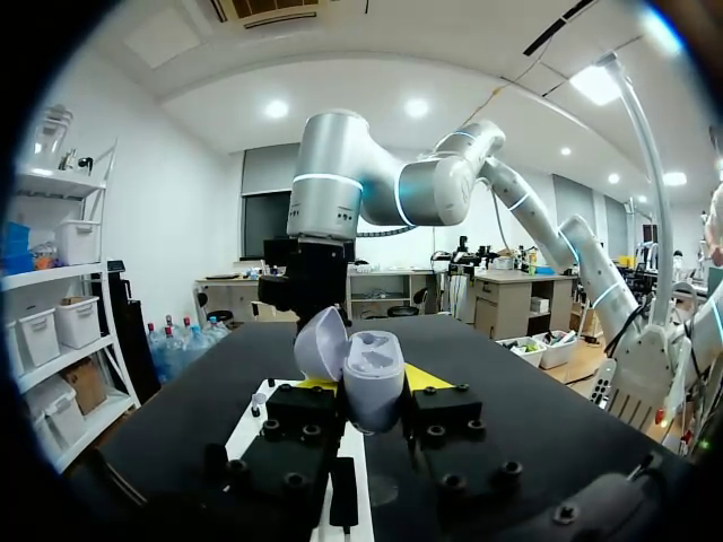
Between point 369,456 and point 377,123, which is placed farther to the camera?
point 377,123

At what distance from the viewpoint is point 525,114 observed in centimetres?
164.5

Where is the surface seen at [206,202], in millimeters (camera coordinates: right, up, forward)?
(-2028, 893, 2284)

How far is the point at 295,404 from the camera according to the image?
7.3 cm

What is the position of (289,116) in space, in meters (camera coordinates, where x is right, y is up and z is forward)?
(-0.887, 1.705, 2.022)

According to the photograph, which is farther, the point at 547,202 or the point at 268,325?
the point at 547,202

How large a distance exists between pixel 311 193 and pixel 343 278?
117 mm

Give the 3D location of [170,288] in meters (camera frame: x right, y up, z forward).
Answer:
(-1.967, -0.122, 1.688)

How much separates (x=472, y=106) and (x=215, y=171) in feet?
10.26

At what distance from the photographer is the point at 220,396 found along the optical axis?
0.28 metres

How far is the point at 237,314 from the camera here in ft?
8.62

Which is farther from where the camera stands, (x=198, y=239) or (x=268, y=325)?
(x=198, y=239)

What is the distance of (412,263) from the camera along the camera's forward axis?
2804 millimetres

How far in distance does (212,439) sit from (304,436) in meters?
0.26

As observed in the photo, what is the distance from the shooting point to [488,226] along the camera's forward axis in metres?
2.79

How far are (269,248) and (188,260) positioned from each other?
980mm

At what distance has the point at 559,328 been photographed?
170.7 centimetres

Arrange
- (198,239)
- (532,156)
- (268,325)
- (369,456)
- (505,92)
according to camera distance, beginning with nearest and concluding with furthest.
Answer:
1. (369,456)
2. (268,325)
3. (505,92)
4. (198,239)
5. (532,156)

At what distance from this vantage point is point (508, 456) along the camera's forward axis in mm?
167

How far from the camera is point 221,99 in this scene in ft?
4.69

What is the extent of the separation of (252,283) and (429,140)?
106.10 inches

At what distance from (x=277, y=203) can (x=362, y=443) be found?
3.13m

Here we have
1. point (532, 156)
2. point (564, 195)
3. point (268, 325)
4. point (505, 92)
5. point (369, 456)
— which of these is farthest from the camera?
point (564, 195)
